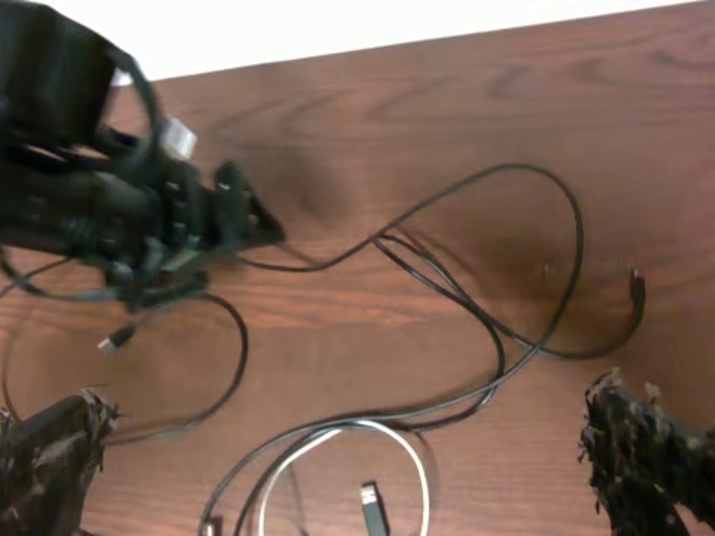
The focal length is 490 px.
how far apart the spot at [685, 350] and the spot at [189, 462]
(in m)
About 0.427 metres
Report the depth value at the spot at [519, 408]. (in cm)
About 40.1 centimetres
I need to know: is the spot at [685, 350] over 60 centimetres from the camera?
Nope
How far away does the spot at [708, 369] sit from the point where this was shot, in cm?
About 39.2 centimetres
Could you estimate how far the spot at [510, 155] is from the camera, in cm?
About 49.8 centimetres
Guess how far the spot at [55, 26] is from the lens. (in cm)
About 23.2 centimetres
